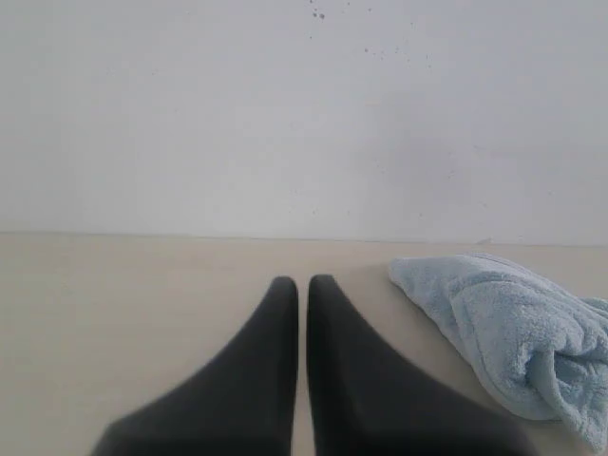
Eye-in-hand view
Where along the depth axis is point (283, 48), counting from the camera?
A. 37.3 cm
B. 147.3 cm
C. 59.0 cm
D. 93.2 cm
C
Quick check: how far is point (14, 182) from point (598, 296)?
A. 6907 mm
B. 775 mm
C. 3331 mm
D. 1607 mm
B
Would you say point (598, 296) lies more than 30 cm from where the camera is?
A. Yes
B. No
A
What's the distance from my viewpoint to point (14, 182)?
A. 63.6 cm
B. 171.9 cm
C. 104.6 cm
A
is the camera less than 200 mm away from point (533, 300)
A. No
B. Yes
A
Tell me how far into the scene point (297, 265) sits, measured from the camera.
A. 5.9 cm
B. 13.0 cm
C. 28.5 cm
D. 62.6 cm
D
